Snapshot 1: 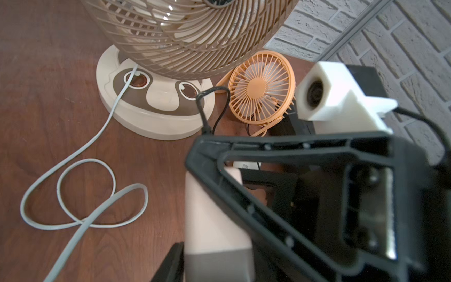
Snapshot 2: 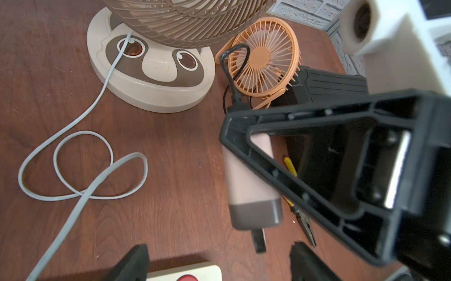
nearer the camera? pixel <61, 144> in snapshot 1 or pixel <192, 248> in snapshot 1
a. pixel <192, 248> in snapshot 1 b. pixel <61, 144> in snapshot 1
a.
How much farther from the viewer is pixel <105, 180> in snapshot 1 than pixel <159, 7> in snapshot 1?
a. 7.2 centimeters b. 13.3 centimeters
a.
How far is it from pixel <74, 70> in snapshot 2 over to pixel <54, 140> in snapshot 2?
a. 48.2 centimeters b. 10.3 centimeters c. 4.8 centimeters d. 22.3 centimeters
b.
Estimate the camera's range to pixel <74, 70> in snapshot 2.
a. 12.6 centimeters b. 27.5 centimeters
b.
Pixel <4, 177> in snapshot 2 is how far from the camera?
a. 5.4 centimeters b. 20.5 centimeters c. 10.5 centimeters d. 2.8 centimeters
b.
